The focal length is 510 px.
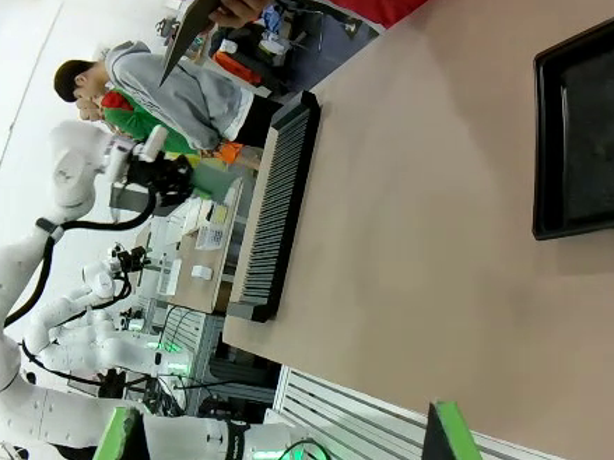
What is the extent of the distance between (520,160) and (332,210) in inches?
16.33

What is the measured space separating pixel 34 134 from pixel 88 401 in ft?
15.655

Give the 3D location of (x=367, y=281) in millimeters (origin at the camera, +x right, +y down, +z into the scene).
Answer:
(84, 71, 693)

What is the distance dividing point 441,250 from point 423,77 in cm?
27.7

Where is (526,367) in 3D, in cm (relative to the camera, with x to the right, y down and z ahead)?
(19.6, 11.7, 40.6)

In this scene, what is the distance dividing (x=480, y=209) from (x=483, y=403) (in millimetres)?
205

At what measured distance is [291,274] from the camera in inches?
36.99

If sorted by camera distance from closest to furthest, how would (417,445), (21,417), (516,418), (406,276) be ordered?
(516,418) → (406,276) → (417,445) → (21,417)

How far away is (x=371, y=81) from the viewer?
2.789 feet

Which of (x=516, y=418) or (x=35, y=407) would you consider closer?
(x=516, y=418)

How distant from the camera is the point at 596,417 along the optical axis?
0.325 m

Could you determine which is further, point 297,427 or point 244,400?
point 244,400

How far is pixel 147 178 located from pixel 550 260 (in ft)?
2.490

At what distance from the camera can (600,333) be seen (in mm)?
347

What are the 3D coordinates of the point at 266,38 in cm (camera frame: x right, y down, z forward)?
(-31.9, -161.4, 402.1)

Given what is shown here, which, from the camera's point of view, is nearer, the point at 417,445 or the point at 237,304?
the point at 417,445

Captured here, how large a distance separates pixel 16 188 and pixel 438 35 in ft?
16.860

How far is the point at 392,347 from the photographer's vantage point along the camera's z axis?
600 mm

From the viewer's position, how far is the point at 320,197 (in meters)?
0.912

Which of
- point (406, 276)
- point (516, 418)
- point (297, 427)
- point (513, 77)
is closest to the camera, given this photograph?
point (516, 418)

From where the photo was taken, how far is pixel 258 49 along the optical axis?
4.181 m

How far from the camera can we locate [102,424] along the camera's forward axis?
0.910m

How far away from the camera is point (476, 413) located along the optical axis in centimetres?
44.1
